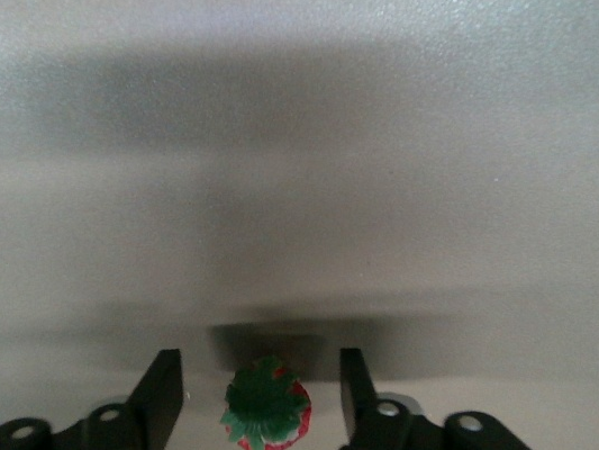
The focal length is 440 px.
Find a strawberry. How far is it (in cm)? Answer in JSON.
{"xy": [268, 414], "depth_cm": 15.1}
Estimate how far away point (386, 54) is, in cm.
12.6
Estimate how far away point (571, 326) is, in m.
0.15
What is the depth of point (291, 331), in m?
0.16
